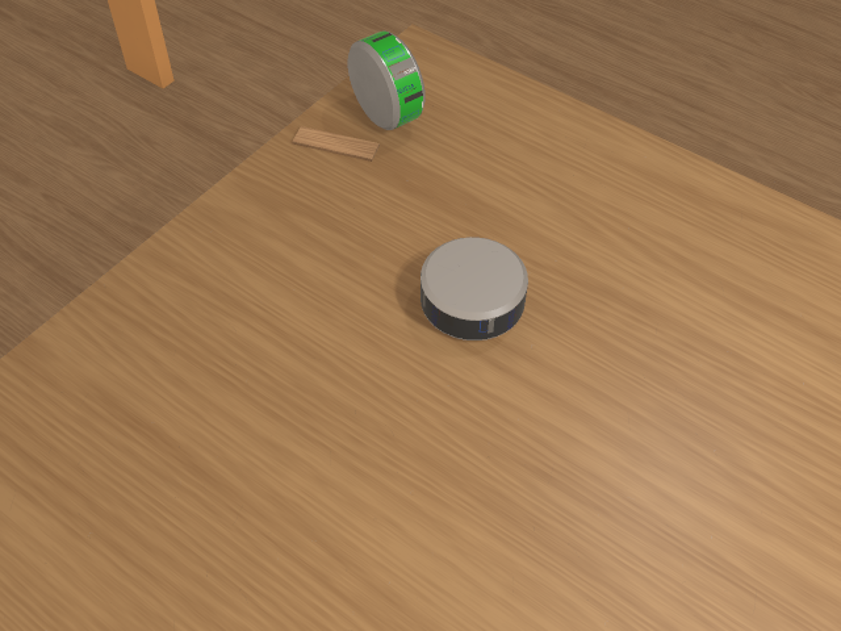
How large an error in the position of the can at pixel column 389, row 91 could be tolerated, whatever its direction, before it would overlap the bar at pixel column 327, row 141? Around 15 mm.
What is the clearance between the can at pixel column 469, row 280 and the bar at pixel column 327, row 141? Around 143 mm.
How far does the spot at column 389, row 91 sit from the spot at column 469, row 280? Around 207 mm.
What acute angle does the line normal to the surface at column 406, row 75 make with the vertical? Around 50 degrees.
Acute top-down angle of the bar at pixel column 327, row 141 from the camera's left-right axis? Around 17 degrees.
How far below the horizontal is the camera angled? Around 52 degrees.
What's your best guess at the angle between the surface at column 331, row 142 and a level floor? Around 2 degrees.
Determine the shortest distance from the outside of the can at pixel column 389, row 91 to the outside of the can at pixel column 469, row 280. Around 150 mm.
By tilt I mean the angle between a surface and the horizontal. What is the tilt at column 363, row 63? Around 90 degrees.
